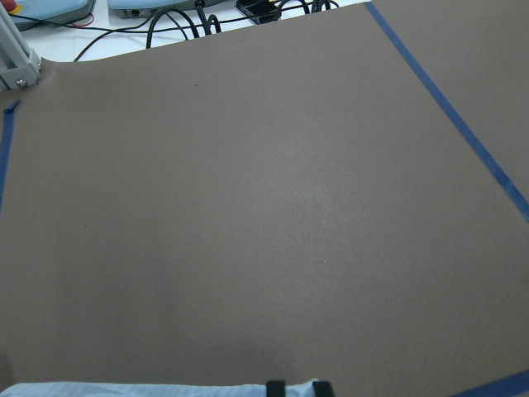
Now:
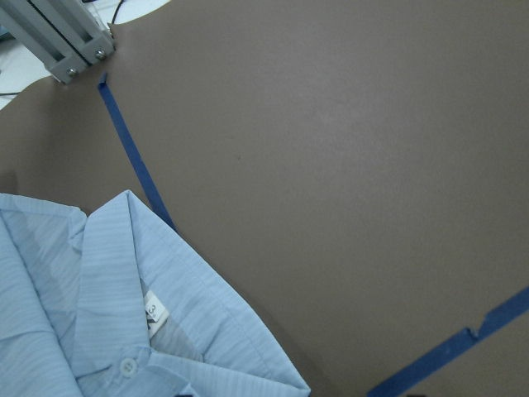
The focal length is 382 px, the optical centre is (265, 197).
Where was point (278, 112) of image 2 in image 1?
[142, 194]
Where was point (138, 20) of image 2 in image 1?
[74, 63]
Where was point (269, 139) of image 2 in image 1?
[120, 216]
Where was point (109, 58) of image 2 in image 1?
[29, 88]
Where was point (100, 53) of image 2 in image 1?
[21, 81]
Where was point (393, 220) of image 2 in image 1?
[183, 339]
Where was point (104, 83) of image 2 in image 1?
[11, 110]
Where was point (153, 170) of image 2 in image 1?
[5, 209]
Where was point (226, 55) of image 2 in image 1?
[129, 124]
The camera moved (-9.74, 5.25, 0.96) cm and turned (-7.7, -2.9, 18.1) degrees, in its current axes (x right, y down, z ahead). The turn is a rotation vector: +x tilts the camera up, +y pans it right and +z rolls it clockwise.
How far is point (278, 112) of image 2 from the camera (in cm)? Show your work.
Match in image 1: (142, 194)
Lens distortion: small
Corrected for the turn = (142, 194) rotated by (7.7, 2.9, -18.1) degrees = (159, 179)
Shift in x = 159 − 278 = -119 px
Pixels from centre = 159 − 265 = -106 px
Depth = (focal length × move right − pixels from centre × move ahead) ÷ shift = (382 × (-9.74) − (-106) × 0.96) ÷ (-119) = (-3720.68 − (-101.76)) ÷ (-119) = -3618.92 ÷ (-119) = 30.4 cm
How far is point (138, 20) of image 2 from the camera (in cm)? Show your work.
Match in image 1: (74, 63)
Lens distortion: small
Corrected for the turn = (74, 63) rotated by (7.7, 2.9, -18.1) degrees = (49, 74)
Shift in x = 49 − 138 = -89 px
Pixels from centre = 49 − 265 = -216 px
Depth = (focal length × move right − pixels from centre × move ahead) ÷ shift = (382 × (-9.74) − (-216) × 0.96) ÷ (-89) = (-3720.68 − (-207.36)) ÷ (-89) = -3513.32 ÷ (-89) = 39.5 cm
